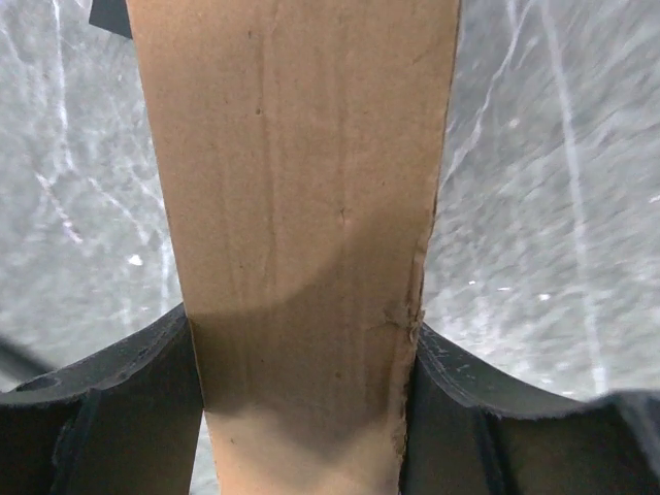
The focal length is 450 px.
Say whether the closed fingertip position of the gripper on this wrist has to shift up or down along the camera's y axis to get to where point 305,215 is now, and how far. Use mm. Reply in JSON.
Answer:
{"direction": "up", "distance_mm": 25}

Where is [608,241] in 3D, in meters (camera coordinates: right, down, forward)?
(0.200, -0.004, 0.322)

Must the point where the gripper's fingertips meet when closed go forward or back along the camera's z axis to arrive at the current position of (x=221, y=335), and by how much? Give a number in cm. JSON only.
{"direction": "back", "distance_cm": 3.9}

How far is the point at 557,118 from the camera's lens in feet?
1.032

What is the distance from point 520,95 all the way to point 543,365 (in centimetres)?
20.5

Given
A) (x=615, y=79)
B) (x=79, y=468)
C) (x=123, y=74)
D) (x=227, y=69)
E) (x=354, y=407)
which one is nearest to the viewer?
(x=79, y=468)

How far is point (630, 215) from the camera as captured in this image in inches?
12.40

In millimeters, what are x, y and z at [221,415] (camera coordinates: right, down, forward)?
(-30, 47, 123)

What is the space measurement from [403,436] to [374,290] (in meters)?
0.041

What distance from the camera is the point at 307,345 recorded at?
10.4 cm

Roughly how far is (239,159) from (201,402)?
7.1 cm

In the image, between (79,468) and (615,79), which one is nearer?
(79,468)

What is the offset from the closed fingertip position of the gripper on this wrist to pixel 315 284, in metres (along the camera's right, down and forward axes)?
(0.007, -0.011, -0.053)

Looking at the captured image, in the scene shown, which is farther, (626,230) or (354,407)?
(626,230)

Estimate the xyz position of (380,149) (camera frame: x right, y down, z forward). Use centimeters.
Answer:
(0.9, -1.8, 8.1)

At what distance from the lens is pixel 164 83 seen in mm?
87

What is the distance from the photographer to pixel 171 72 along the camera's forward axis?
0.085 metres

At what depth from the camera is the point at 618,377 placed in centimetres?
33.8

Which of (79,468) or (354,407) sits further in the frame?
(354,407)

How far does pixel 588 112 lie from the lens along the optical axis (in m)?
0.309

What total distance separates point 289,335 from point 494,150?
27.6 cm

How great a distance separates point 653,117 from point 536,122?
0.235 ft

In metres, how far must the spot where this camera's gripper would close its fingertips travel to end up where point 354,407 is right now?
0.048

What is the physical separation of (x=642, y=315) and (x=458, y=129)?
19.0 centimetres

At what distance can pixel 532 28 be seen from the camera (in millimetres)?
308

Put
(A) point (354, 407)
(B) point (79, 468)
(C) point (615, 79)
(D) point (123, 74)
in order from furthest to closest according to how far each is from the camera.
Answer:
(D) point (123, 74) → (C) point (615, 79) → (A) point (354, 407) → (B) point (79, 468)

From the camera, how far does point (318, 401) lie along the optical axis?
11.0 cm
